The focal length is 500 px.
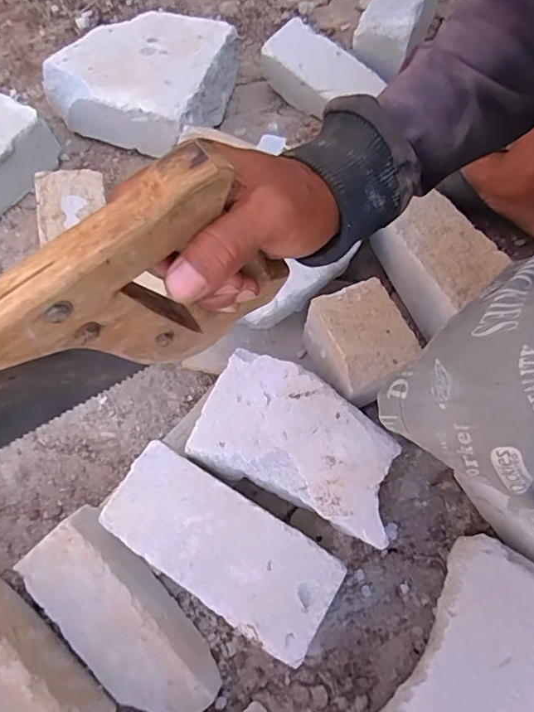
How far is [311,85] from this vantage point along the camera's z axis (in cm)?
64.1

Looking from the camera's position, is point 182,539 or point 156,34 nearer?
point 182,539

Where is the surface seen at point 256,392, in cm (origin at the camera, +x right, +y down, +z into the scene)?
(-1.0, 3.3, 45.4)

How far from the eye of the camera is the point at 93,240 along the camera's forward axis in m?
0.20

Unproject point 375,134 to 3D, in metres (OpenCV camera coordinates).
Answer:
(0.056, -0.116, 0.255)

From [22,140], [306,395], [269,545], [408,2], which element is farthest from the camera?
[408,2]

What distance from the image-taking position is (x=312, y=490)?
1.397 feet

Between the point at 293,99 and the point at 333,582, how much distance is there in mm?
608

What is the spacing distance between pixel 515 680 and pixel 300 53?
706mm

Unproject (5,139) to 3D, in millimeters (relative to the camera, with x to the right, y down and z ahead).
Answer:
(-315, -261, 581)

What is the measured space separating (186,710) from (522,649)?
275mm

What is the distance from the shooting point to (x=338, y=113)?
0.866 feet

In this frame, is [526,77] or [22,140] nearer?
[526,77]

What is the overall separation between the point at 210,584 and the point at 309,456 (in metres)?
0.13

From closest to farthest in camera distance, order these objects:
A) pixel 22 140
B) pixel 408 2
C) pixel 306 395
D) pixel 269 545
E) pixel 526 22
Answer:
pixel 526 22 < pixel 269 545 < pixel 306 395 < pixel 22 140 < pixel 408 2

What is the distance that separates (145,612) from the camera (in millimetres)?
431

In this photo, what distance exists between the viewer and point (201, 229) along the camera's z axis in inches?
8.76

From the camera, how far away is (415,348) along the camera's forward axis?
455mm

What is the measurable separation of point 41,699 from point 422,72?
0.48 meters

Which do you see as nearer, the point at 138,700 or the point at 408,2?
the point at 138,700

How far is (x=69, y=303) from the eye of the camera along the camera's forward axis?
210mm

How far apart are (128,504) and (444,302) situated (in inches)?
13.50

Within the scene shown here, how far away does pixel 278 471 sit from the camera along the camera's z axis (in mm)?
433
